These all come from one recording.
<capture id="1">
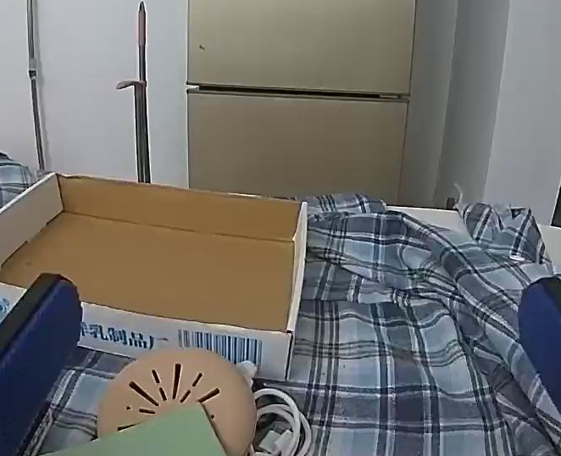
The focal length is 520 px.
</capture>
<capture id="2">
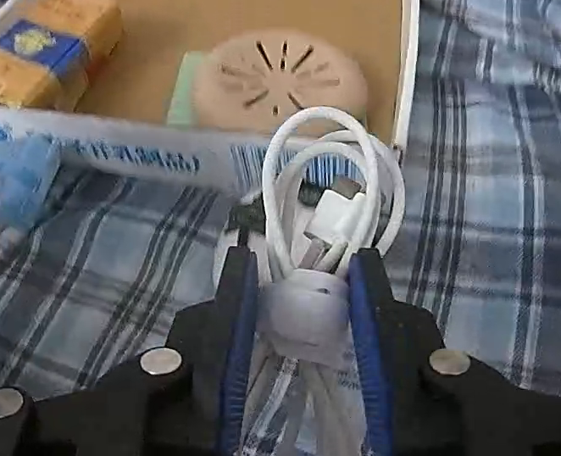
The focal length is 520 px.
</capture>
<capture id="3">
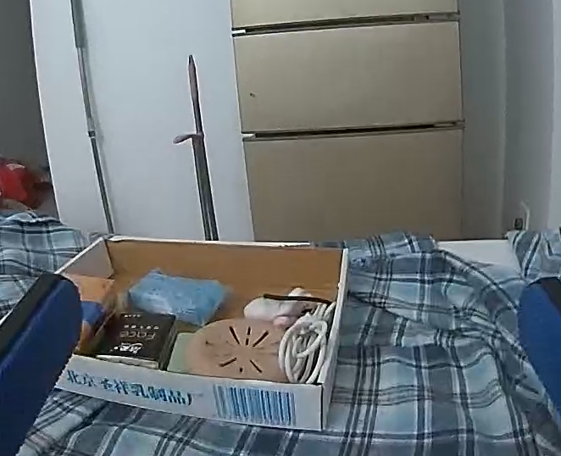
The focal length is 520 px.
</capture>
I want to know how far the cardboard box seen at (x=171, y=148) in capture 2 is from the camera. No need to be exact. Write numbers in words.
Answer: Twenty-one centimetres
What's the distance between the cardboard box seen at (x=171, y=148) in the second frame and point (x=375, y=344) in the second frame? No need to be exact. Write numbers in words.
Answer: Fourteen centimetres
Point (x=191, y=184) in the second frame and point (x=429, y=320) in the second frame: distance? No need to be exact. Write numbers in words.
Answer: Fifteen centimetres
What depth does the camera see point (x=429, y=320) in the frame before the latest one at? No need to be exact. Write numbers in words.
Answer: Ten centimetres
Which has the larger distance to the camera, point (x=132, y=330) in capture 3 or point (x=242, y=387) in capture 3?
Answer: Point (x=132, y=330) in capture 3
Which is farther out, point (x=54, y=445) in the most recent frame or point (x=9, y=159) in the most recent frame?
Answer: Point (x=9, y=159) in the most recent frame
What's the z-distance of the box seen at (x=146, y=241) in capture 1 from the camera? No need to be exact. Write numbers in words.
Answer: Forty-five centimetres
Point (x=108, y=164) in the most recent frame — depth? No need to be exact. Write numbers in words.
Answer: One hundred eighty-seven centimetres
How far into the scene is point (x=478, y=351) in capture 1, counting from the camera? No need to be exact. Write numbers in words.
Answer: Thirty-two centimetres
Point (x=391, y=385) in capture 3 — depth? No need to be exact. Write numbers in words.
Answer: Thirty-four centimetres
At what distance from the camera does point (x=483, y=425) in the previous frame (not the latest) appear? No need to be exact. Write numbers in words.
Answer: Seven centimetres
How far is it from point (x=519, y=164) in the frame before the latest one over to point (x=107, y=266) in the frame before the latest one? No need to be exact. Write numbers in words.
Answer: Eighteen centimetres
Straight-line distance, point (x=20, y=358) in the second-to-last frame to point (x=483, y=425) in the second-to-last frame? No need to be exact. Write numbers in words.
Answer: Eighteen centimetres
